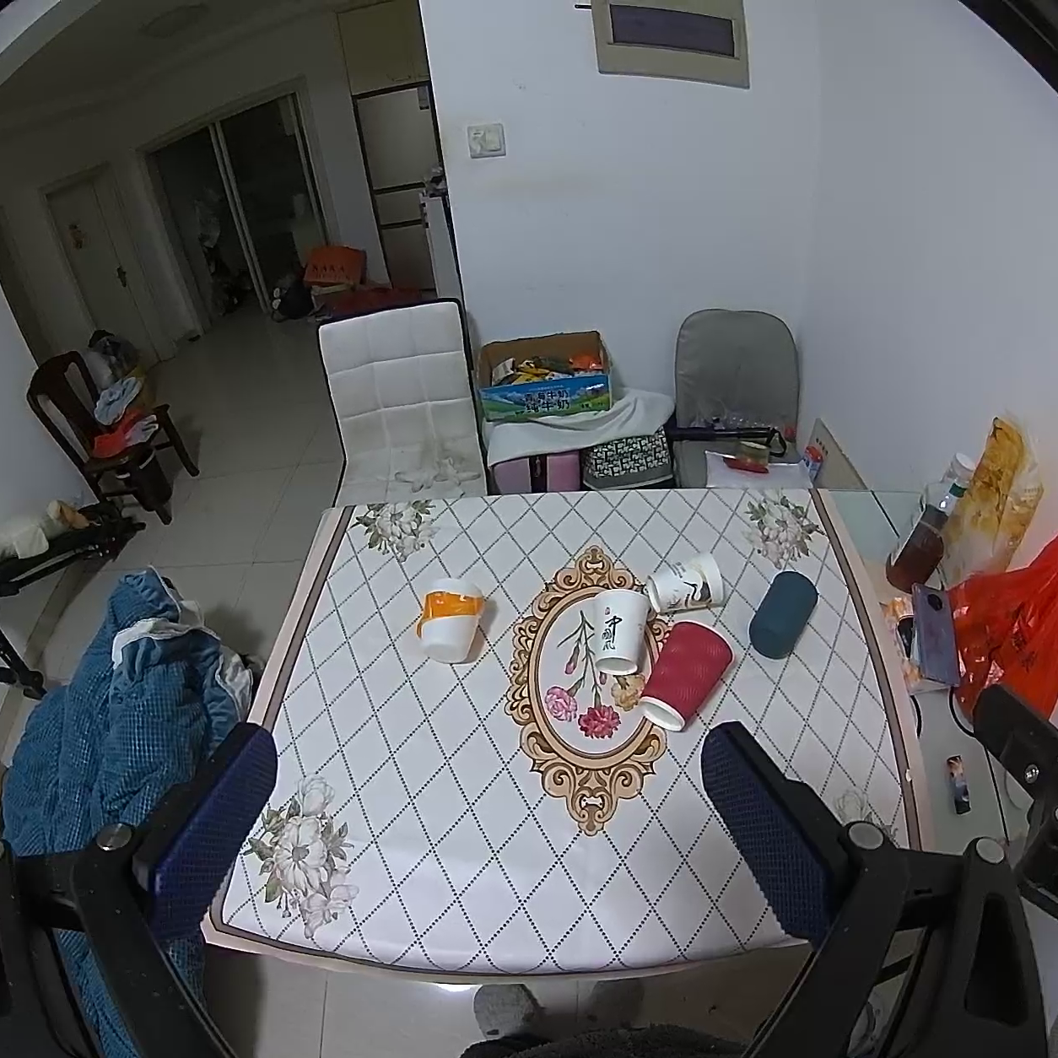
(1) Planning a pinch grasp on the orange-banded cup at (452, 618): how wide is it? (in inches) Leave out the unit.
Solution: 3.0
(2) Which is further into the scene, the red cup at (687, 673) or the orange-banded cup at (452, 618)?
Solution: orange-banded cup
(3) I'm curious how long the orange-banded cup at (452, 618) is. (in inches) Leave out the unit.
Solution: 4.3
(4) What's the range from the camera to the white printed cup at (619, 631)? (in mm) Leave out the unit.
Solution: 618
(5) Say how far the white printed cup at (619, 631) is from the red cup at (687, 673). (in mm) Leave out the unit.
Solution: 101
